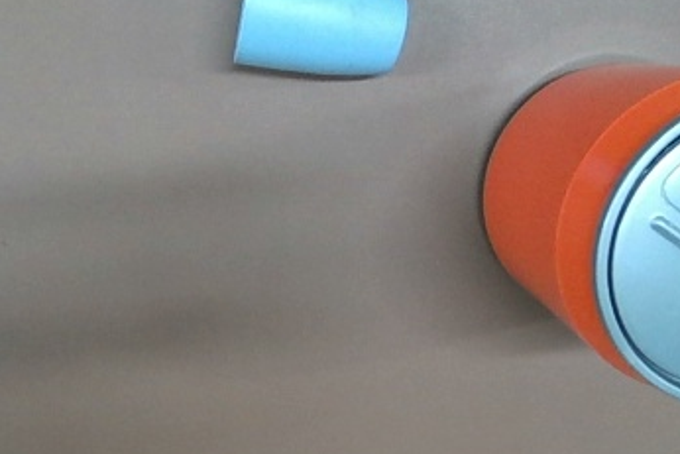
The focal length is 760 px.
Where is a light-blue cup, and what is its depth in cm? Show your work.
Location: (317, 18)
Edge pixels: (242, 3), (405, 29)
Apparent size = √((405 - 242)² + (29 - 3)²) = 165 px
Real size ≈ 10.7 cm
Depth = focal length × real size / apparent size = 760 × 10.7 / 165 = 49.3 cm
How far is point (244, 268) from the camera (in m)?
0.589
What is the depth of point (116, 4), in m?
0.538
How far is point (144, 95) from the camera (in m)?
0.555
